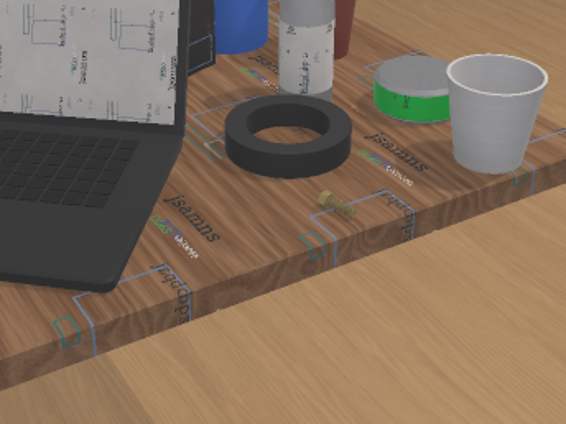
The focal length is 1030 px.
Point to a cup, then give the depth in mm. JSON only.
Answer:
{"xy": [492, 117], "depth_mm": 855}

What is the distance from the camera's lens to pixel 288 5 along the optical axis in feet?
3.096

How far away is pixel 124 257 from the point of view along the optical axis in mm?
766

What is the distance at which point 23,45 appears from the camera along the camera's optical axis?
922 millimetres

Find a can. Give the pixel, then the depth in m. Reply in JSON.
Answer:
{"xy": [413, 89], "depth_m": 0.949}

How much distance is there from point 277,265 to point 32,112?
301mm

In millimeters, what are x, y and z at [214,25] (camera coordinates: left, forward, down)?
(70, 1052, -193)

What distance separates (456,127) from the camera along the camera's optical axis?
2.907 feet

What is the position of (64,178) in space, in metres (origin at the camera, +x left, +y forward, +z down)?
(0.184, 0.855, -0.028)

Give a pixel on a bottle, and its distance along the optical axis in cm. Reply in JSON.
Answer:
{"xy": [306, 30], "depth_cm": 94.7}

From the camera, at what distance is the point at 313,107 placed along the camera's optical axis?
942 millimetres

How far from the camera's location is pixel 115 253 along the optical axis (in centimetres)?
76.7

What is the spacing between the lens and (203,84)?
1035mm

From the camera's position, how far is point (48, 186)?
84.5cm
